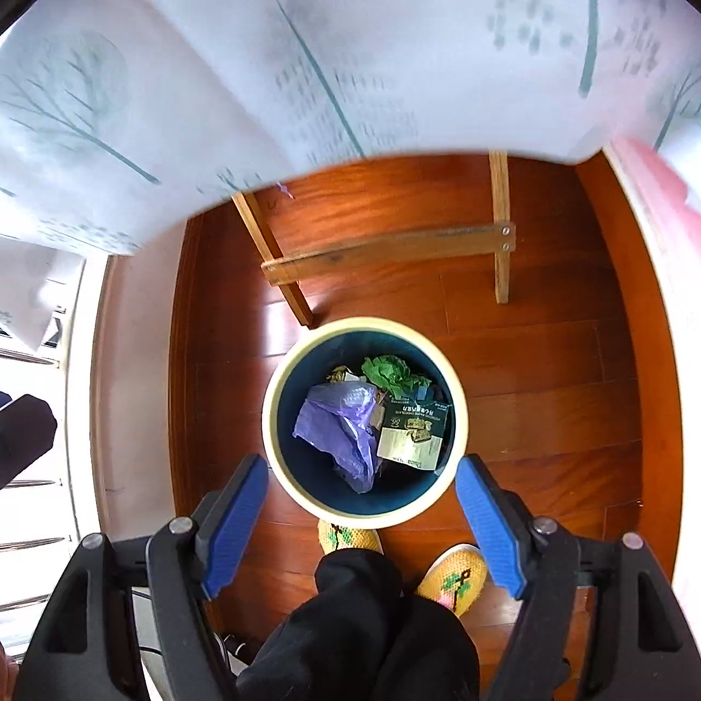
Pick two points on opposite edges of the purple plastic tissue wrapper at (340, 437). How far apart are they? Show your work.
Actual span ≈ 10.1 cm
Edge pixels: (296, 437), (375, 437)
Span in the image = 375 − 296 = 79 px
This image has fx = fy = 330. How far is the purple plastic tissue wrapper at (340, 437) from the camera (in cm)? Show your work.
Distance from the camera = focal length × actual span / span in the image = 330 × 10.1 / 79 = 42.2 cm
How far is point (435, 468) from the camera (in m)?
0.422
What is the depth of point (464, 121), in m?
0.117
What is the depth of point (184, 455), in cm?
69.0
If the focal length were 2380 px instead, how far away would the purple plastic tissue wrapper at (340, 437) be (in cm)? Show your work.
Distance from the camera = focal length × actual span / span in the image = 2380 × 10.1 / 79 = 304.3 cm
